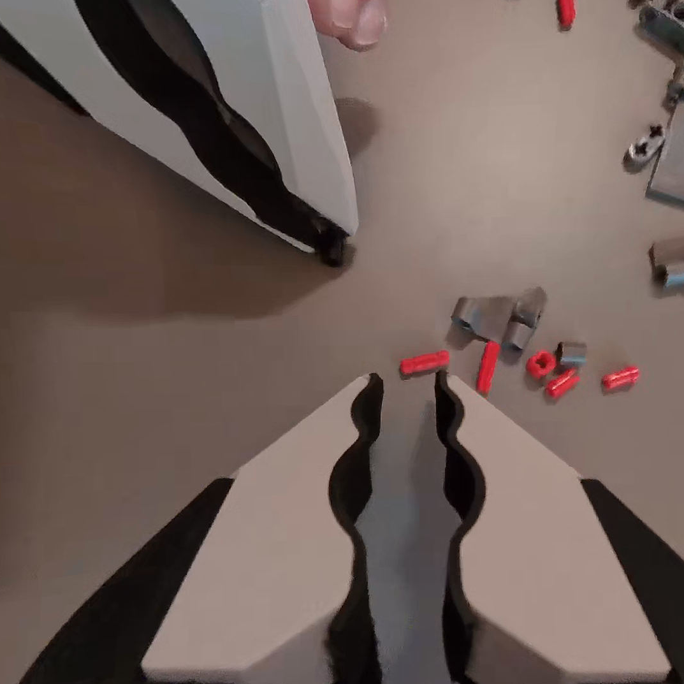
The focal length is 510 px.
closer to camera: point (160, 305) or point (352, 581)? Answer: point (352, 581)
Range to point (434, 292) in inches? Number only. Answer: 6.7
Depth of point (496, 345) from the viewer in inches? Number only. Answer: 6.3
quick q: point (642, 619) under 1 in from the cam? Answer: no
